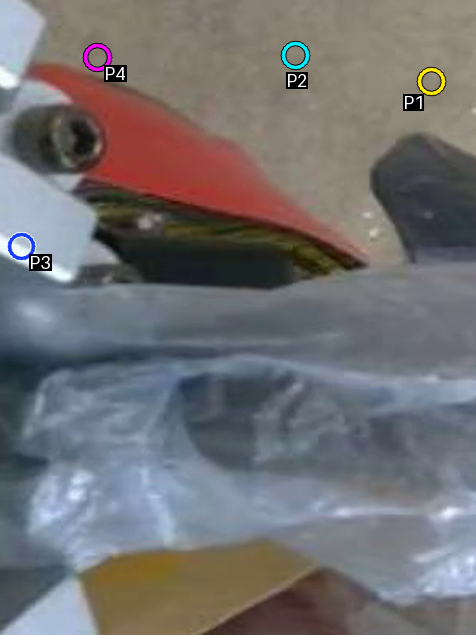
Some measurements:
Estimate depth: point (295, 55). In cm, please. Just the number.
52
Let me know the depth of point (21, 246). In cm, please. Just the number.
8
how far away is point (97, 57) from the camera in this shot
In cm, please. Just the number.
47
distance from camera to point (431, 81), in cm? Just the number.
57
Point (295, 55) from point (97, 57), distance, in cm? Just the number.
10
